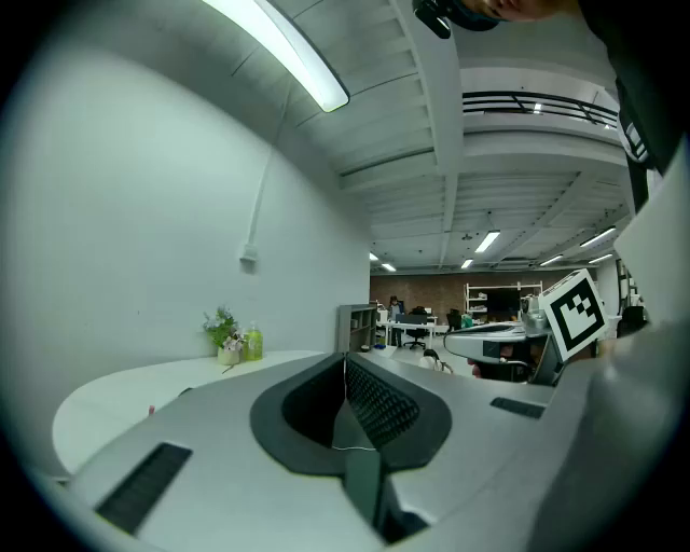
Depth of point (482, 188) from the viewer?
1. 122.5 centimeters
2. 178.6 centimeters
2. 178.6 centimeters
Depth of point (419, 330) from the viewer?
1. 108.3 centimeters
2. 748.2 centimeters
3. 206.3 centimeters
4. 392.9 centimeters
4. 392.9 centimeters
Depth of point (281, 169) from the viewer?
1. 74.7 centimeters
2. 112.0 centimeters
2. 112.0 centimeters
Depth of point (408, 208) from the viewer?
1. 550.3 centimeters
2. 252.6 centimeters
2. 252.6 centimeters
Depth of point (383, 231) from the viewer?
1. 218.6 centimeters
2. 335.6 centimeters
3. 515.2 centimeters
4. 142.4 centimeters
2. 335.6 centimeters
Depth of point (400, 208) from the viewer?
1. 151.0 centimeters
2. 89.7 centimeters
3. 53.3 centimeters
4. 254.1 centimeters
4. 254.1 centimeters
